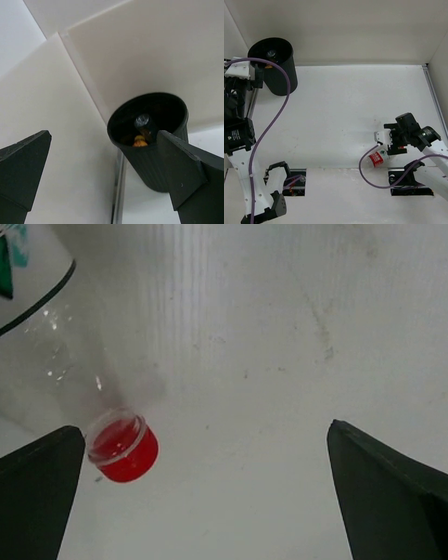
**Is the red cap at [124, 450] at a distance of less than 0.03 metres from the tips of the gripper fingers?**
no

